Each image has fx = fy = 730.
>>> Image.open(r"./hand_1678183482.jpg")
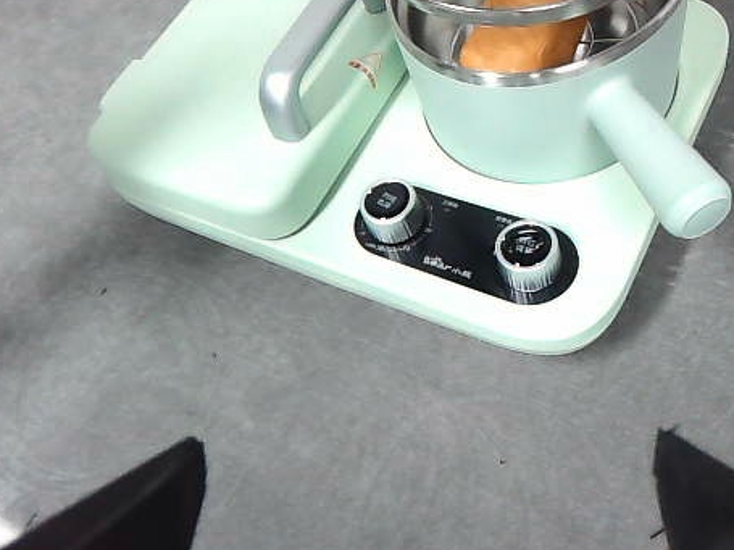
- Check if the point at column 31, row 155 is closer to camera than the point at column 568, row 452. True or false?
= false
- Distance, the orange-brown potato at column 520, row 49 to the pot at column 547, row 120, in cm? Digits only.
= 3.7
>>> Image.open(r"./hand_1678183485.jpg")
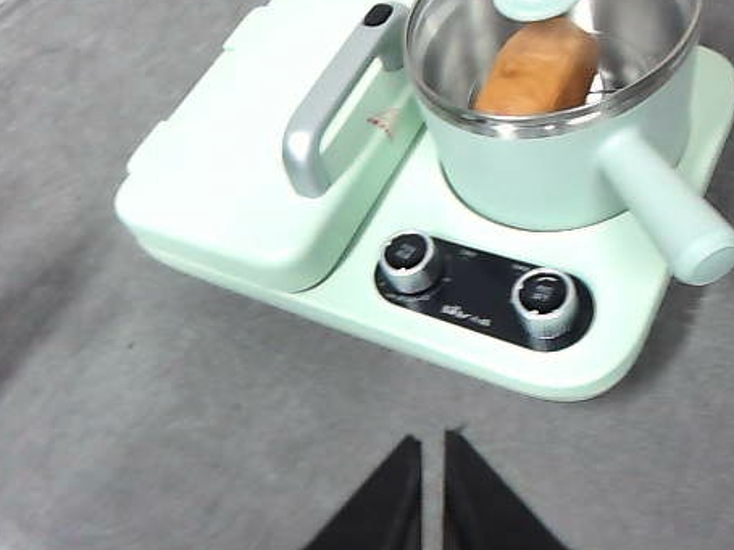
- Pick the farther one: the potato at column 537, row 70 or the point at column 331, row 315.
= point at column 331, row 315
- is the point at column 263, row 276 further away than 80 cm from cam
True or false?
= false
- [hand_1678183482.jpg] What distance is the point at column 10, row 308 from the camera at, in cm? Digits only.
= 55.1
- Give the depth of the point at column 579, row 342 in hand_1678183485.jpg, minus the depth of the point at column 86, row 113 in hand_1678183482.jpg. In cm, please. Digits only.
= -26.9
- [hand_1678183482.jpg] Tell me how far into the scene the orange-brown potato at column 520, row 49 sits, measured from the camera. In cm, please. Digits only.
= 35.4
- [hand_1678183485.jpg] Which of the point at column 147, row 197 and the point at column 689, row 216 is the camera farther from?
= point at column 147, row 197
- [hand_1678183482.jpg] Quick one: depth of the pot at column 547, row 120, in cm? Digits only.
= 35.9
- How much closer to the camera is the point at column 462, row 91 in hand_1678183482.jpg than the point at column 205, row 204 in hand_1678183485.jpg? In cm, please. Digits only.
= 10.9
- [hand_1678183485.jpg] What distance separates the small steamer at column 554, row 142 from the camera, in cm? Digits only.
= 35.3
